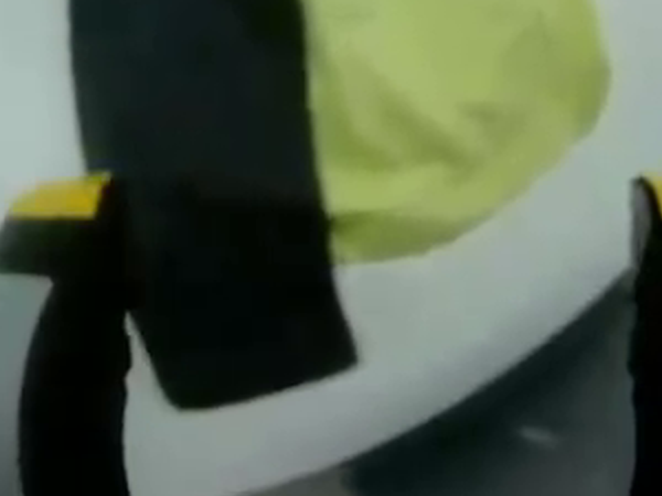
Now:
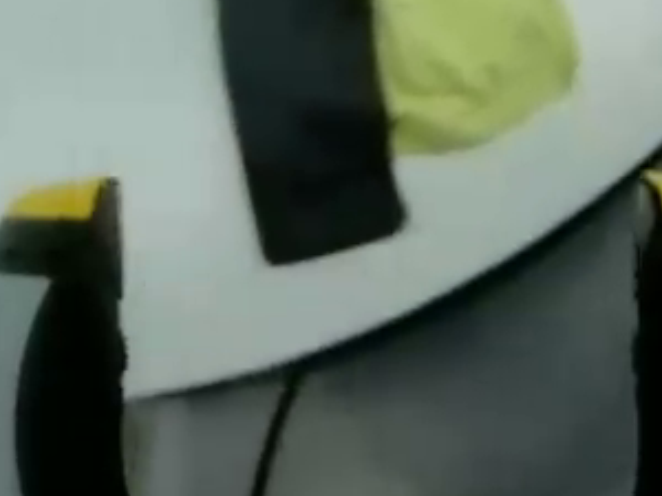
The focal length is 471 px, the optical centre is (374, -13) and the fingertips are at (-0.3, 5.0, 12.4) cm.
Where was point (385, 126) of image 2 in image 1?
[323, 228]
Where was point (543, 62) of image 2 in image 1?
[559, 91]
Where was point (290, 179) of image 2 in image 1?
[187, 300]
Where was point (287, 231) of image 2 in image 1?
[191, 368]
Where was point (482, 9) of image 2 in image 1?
[471, 1]
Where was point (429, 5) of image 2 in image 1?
[391, 5]
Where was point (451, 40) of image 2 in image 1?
[422, 69]
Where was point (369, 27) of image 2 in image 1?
[301, 61]
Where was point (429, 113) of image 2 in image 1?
[389, 202]
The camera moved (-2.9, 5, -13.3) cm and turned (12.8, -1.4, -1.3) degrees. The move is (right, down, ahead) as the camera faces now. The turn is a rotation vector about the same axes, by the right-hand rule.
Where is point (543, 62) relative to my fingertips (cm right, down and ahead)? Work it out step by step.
Same point in image 1: (559, 91)
Lens distortion: significant, but it mostly cancels in the depth
Without the rotation = (559, 91) rotated by (-12.8, 1.4, 1.3) degrees = (584, 216)
Disparity in y = 216 - 62 = 154 px
Pixels from centre = 216 - (-13) = 229 px
Depth = (focal length × move down - pixels from centre × move ahead) / disparity = (471 × 5 - 229 × (-13.3)) / 154 = (2355 - (-3045.7)) / 154 = 5400.7 / 154 = 35.1 cm
Right of the camera ≈ 13.3 cm
Down from the camera ≈ 5.9 cm
Offset = (right, down, depth) - fingertips = (13.3, 5.9, 35.1) - (-0.3, 5.0, 12.4) = (13.6, 0.9, 22.7) cm
Would the fingertips close on that exact spot? no
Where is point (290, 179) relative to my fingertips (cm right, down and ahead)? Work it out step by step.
Same point in image 1: (187, 300)
Lens distortion: too large to triangulate
Depth ≈ 25.0 cm
Right of the camera ≈ -4.8 cm
Down from the camera ≈ 11.0 cm
Offset = (right, down, depth) - fingertips = (-4.8, 11.0, 25.0) - (-0.3, 5.0, 12.4) = (-4.5, 6.0, 12.6) cm
Would the fingertips close on that exact spot? no
